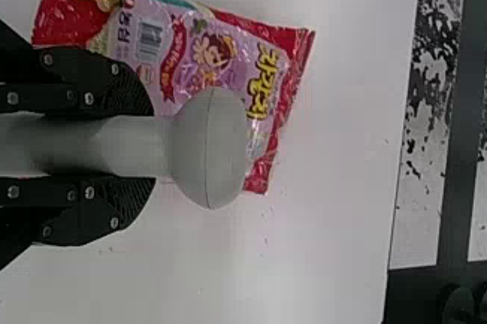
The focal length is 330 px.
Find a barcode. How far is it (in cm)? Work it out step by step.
Position in the image: (151, 39)
Edge pixels: (148, 60), (151, 24)
Apparent size = √((151 − 148)² + (60 − 24)²) = 36 px
Actual size ≈ 2.6 cm
Depth = focal length × actual size / apparent size = 330 × 2.6 / 36 = 23.8 cm
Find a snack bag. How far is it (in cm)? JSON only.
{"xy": [191, 48], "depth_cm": 25.4}
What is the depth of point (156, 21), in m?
0.234
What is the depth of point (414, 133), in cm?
166.0
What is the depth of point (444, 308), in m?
1.791
